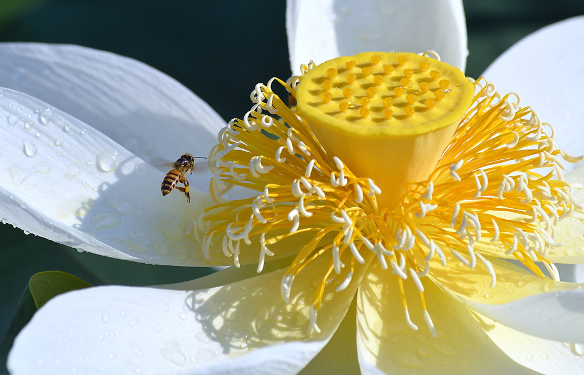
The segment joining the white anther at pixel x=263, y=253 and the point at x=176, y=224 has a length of 3.3 centimeters.
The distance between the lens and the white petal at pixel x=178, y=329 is 18.0 centimeters.
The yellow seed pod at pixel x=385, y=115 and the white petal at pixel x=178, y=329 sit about 6.1 centimeters from each other.
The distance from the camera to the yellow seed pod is 18.5 centimeters.
